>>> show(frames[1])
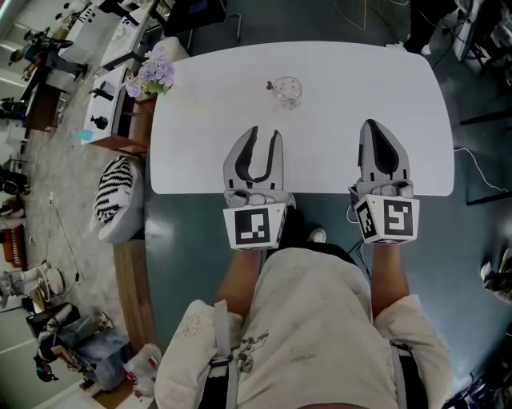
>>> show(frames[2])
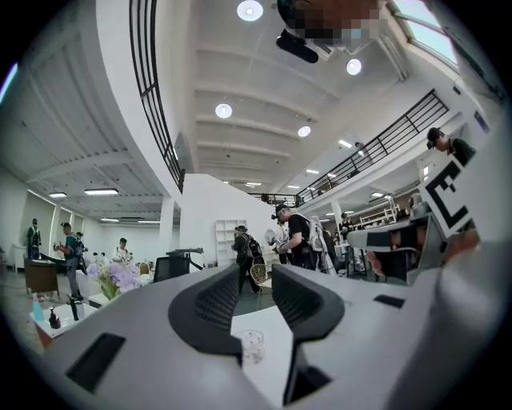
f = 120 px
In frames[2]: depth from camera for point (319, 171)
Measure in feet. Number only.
27.7

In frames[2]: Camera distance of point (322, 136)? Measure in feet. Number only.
17.9

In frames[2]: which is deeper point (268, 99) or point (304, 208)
point (304, 208)

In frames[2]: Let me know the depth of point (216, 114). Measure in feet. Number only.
15.5

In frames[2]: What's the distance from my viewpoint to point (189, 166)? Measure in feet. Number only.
20.1

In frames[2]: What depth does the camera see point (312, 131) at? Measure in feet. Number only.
19.4

